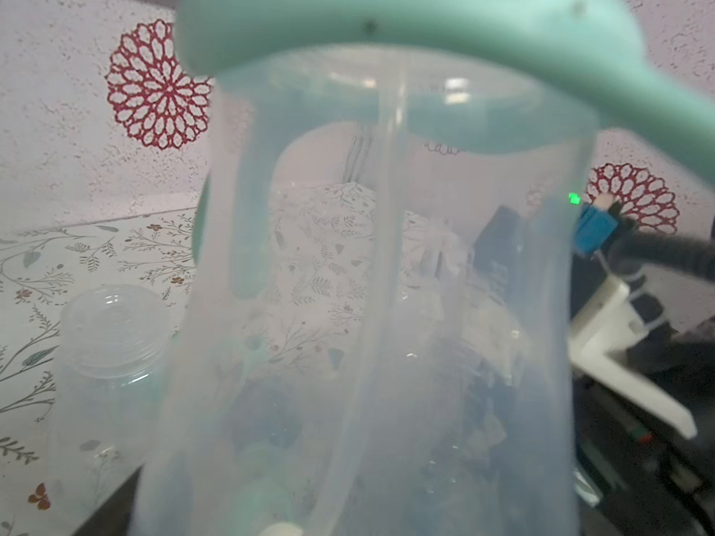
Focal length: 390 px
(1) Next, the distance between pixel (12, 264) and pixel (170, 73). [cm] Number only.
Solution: 30.8
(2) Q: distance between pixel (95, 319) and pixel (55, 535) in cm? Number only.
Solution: 14.6
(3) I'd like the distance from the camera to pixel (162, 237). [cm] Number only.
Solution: 52.4
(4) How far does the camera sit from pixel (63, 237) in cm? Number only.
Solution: 46.4
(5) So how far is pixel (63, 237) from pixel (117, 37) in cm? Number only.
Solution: 24.6
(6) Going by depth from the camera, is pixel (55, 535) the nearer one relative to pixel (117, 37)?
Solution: yes
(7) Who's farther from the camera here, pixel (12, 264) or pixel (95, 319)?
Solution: pixel (12, 264)
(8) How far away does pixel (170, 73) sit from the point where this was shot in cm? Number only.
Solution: 53.7
